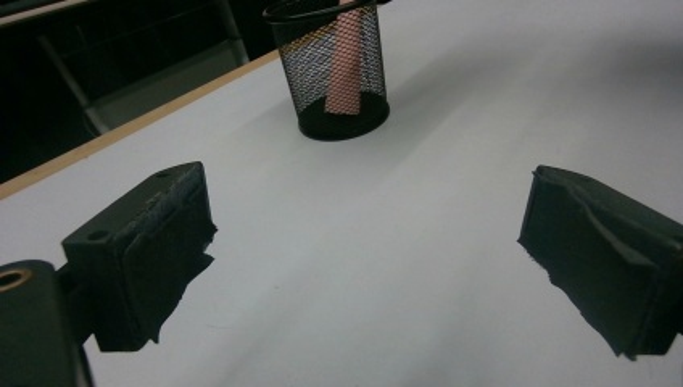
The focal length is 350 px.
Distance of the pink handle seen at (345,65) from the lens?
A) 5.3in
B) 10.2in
B)
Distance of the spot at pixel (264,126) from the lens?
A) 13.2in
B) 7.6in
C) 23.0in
A)
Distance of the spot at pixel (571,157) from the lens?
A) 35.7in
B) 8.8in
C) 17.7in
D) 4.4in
B)
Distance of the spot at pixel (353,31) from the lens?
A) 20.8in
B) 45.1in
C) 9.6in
C)
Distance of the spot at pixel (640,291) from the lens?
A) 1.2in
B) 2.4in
B)
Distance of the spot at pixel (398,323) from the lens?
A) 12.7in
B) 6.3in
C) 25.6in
B)
